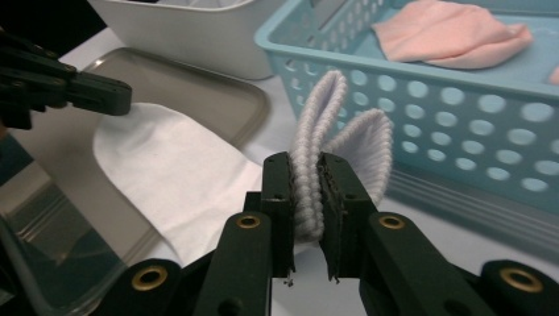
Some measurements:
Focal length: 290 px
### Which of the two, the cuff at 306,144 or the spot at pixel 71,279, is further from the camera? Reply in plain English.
Of the two, the cuff at 306,144 and the spot at pixel 71,279, the farther is the spot at pixel 71,279.

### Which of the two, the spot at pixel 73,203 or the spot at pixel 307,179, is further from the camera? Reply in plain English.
Of the two, the spot at pixel 73,203 and the spot at pixel 307,179, the farther is the spot at pixel 73,203.

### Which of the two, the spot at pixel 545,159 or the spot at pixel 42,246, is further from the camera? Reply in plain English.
Of the two, the spot at pixel 545,159 and the spot at pixel 42,246, the farther is the spot at pixel 42,246.

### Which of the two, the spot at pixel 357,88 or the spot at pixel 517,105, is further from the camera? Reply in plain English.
Of the two, the spot at pixel 357,88 and the spot at pixel 517,105, the farther is the spot at pixel 357,88.

